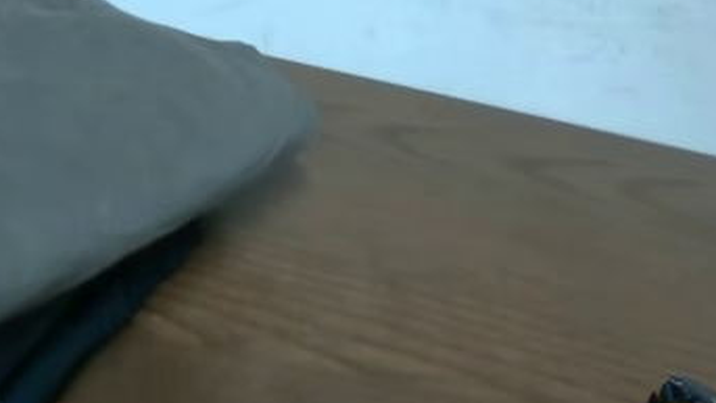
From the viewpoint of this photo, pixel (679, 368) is 38.4 cm away.
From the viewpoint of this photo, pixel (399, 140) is 52.3 cm away.
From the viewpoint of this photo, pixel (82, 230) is 22.2 cm away.
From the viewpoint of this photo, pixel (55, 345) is 25.7 cm away.
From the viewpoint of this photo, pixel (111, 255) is 23.7 cm away.
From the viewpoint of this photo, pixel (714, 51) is 58.6 cm away.
